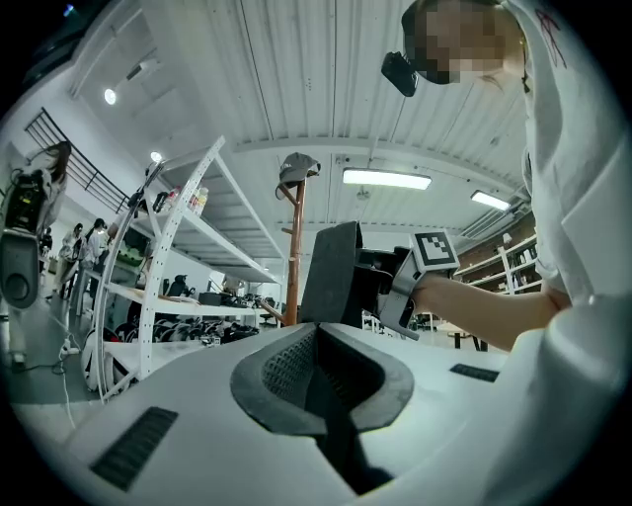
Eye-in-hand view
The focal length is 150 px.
depth to the spot at 398,261: 7.6 inches
the spot at 249,184 camera range: 87.0 inches
nearer the camera, the spot at 409,304 or the spot at 294,288: The spot at 409,304
the spot at 432,254 distance to camera: 6.7 inches
